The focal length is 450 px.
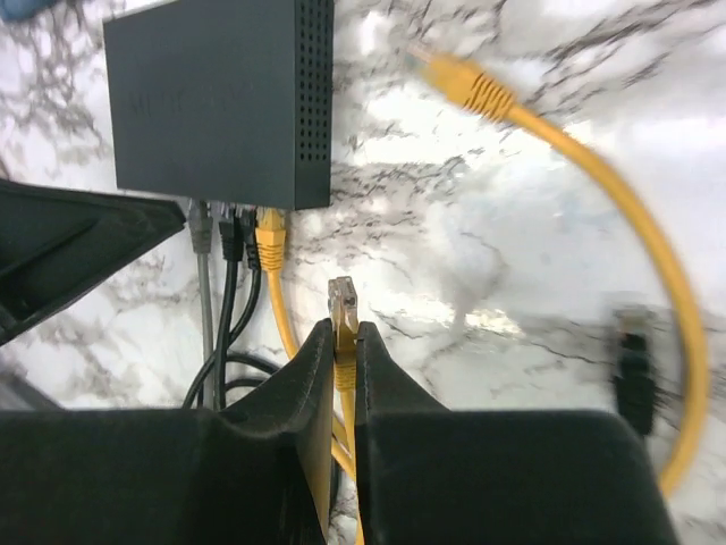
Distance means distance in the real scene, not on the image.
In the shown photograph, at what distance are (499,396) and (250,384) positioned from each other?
0.153m

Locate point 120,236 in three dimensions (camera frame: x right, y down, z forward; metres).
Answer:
(-0.113, -0.018, 0.205)

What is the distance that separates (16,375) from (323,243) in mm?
572

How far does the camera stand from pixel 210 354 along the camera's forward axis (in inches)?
10.99

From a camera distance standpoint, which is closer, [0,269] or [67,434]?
[67,434]

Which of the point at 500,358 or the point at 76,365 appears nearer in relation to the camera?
the point at 500,358

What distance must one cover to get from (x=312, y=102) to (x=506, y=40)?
83mm

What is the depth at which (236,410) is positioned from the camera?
0.079 meters

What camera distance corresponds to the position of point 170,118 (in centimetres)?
23.9

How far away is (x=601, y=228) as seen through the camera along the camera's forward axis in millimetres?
151

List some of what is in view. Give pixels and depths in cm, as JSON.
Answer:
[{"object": "loose yellow plug", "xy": [459, 76], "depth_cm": 15.3}, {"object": "black connector", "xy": [635, 363], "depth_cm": 14.3}]

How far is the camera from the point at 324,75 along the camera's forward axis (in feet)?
0.652

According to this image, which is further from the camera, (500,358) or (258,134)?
(258,134)

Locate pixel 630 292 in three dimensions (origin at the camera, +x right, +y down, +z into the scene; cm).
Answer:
(9.0, 0.6, 15.0)

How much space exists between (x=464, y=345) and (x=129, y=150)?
0.747ft

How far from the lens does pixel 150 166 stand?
0.258 m

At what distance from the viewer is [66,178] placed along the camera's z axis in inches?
15.11

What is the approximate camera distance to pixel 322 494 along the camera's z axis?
0.364ft
